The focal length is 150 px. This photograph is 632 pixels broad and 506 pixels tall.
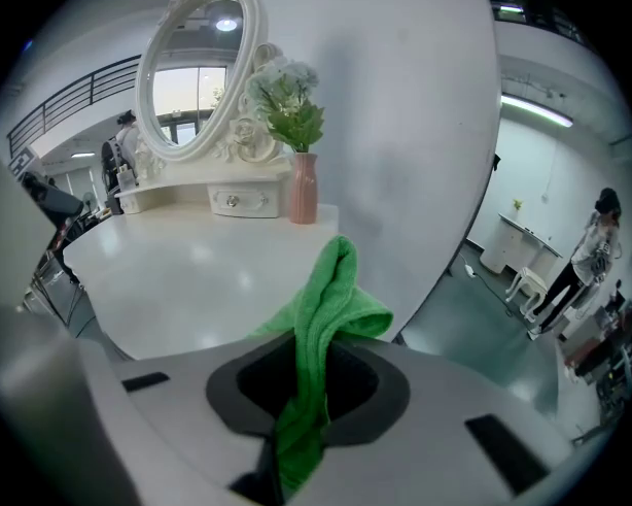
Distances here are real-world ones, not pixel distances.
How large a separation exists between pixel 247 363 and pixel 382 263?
48.0cm

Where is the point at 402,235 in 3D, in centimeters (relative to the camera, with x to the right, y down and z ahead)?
(24.6, -5.0, 40.9)

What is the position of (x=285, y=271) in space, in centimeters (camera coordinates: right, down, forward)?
(-3.8, 2.3, 19.1)

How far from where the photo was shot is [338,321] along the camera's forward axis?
9.1 centimetres

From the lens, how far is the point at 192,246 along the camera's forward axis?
0.222 m

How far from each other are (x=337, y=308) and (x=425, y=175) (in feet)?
1.365

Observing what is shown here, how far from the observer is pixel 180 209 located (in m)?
0.370

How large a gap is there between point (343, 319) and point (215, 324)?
0.386 feet

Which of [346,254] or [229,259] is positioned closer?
[346,254]

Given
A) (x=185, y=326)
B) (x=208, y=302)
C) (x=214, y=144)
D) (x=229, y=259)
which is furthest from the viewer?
(x=214, y=144)

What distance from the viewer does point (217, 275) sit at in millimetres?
174

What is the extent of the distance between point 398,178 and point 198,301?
483mm

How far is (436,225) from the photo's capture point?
346 millimetres

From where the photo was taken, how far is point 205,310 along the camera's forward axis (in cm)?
13.2

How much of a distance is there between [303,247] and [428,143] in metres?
0.397

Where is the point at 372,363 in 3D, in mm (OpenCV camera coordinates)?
(26, 51, 61)

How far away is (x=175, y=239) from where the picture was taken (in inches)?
9.34

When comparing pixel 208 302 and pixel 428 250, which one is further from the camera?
pixel 428 250

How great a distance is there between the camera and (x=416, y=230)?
0.381 m

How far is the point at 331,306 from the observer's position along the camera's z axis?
9.4 cm

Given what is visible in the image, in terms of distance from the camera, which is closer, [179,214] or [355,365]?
[355,365]

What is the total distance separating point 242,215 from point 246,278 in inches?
7.65

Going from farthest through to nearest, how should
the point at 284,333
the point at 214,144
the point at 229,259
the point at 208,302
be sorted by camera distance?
the point at 214,144
the point at 229,259
the point at 208,302
the point at 284,333
